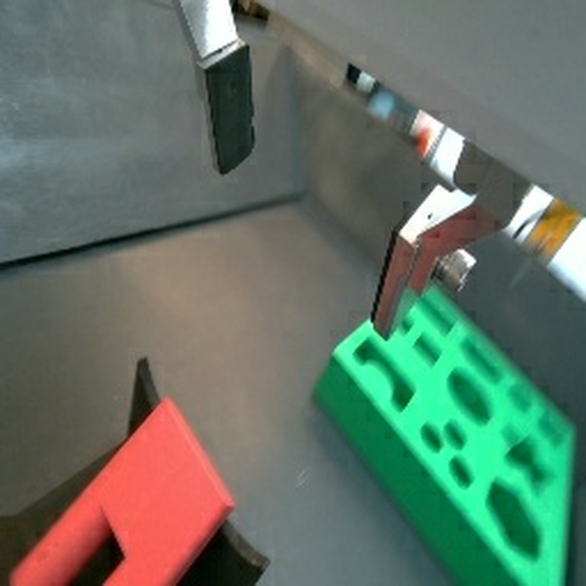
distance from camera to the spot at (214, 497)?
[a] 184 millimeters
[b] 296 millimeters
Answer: [a]
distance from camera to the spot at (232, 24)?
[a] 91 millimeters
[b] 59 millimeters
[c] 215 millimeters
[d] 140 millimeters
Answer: [d]
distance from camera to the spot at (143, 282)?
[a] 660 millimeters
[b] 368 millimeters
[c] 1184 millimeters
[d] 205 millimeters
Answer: [b]
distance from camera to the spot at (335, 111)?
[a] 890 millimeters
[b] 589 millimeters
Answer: [b]
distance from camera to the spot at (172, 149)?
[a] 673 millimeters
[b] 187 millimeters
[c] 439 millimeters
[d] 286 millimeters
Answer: [c]
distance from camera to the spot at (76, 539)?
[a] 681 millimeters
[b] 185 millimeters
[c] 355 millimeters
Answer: [b]
